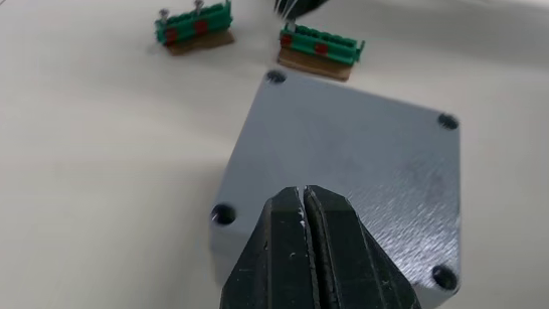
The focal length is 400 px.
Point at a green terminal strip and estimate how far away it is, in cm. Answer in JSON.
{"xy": [307, 40], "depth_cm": 24.0}
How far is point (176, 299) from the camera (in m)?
0.159
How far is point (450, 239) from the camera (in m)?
0.124
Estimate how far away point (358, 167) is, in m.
0.131
